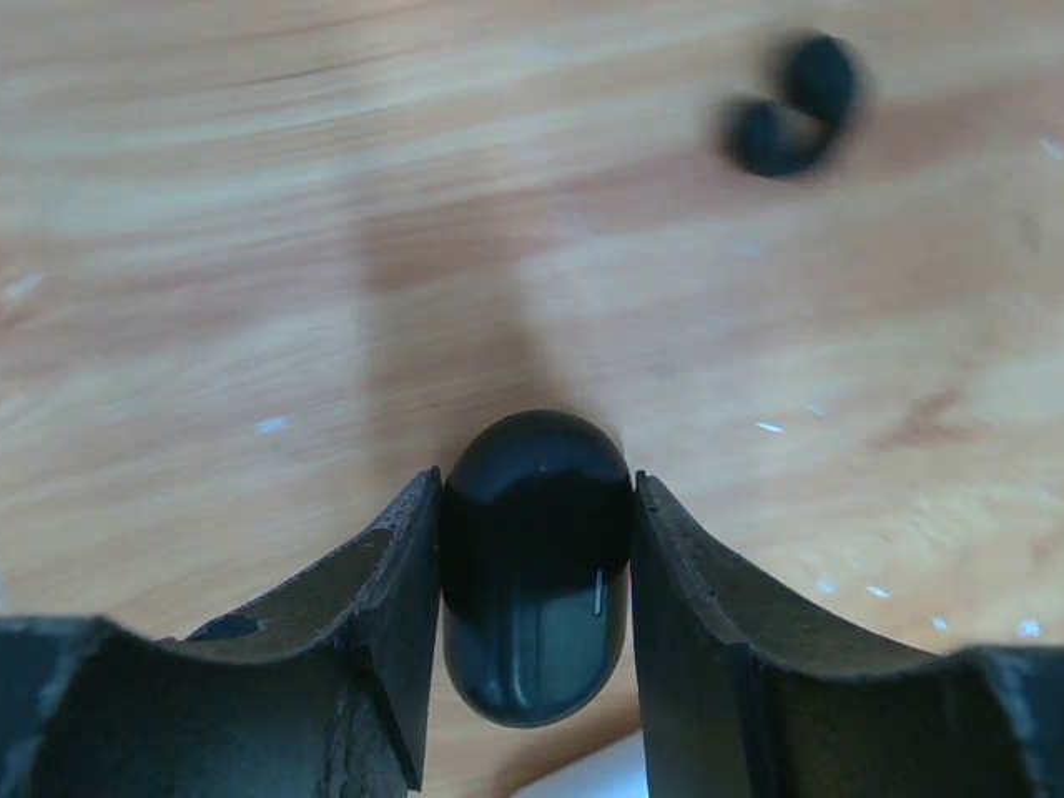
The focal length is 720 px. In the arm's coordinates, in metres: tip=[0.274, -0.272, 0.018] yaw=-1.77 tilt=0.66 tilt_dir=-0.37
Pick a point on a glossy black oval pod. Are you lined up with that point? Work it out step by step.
Glossy black oval pod: at (536, 502)
Spot straight below the gripper: (539, 490)
Offset right in the picture ≈ -0.004 m
Offset up in the picture ≈ 0.004 m
Picture right, in the arm's axes = (cos(yaw), sin(yaw)) = (cos(-1.77), sin(-1.77)) = (-0.198, -0.980)
Picture up, in the arm's axes = (-sin(yaw), cos(yaw)) = (0.980, -0.198)
Move = offset right × picture right + offset up × picture up = -0.004 × (-0.198, -0.980) + 0.004 × (0.980, -0.198) = (0.005, 0.003) m
Goal = tip + move = (0.274, -0.272) + (0.005, 0.003) = (0.279, -0.269) m
Length of the move = √(0.005² + 0.003²) = 0.006 m
Lined up (within 0.02 m)? 0.006 < 0.02, so yes
